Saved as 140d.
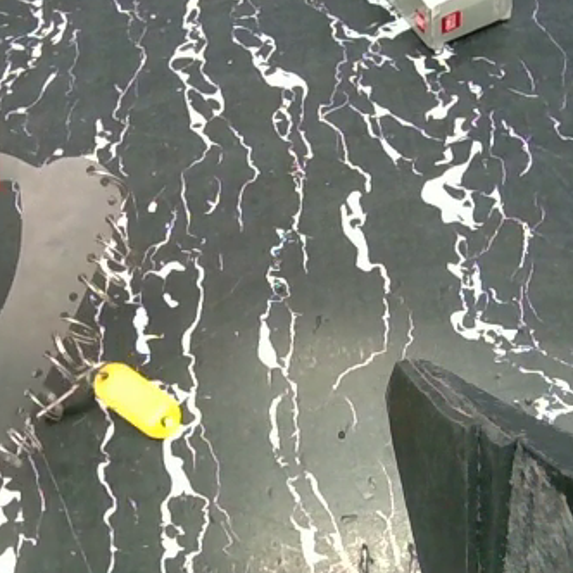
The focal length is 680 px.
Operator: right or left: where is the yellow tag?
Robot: Left
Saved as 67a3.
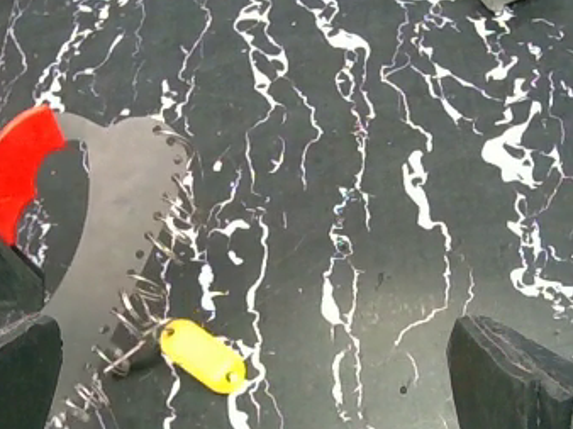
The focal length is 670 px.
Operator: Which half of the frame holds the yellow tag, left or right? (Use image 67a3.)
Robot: Left
